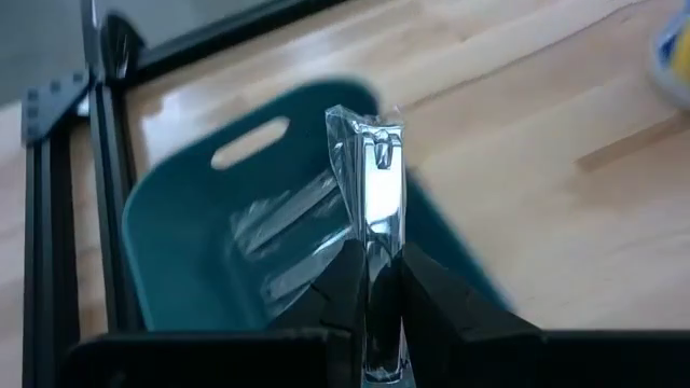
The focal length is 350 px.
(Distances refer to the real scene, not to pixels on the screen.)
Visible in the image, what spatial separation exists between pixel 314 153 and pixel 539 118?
0.167 m

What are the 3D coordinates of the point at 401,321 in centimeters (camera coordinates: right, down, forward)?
(1.4, 3.3, 9.1)

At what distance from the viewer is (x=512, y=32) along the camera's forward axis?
289mm

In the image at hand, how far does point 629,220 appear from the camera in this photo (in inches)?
8.59

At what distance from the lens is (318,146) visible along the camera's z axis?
0.227 m

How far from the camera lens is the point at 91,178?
28.6cm

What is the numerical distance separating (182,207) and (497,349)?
0.195 metres

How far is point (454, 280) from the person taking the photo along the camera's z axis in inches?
3.12

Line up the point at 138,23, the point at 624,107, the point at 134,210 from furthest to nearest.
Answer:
the point at 138,23 > the point at 624,107 > the point at 134,210

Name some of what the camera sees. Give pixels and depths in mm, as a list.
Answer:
- teal tray [184,227]: 206 mm

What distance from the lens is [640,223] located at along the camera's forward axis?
0.216m

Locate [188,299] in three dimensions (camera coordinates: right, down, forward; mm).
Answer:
(-86, 55, 187)

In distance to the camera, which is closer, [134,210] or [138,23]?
[134,210]

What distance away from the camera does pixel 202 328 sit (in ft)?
0.604

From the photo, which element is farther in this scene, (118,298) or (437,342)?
(118,298)

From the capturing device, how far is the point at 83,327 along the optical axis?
23.8 cm

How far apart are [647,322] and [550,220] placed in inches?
2.91

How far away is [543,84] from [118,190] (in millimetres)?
332
